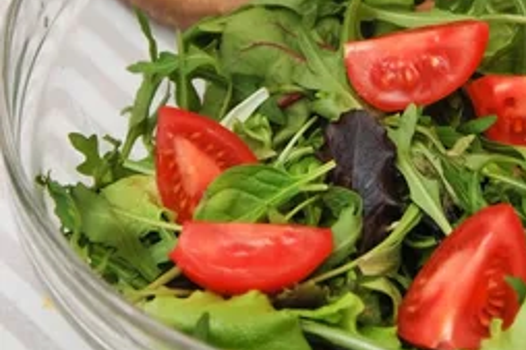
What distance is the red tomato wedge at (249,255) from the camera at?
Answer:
70.9 cm.
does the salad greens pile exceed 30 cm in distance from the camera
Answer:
Yes.
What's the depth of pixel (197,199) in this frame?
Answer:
74.3 cm.
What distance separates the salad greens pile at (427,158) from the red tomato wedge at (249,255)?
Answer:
6.5 cm.
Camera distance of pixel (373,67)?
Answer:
76.1 cm.
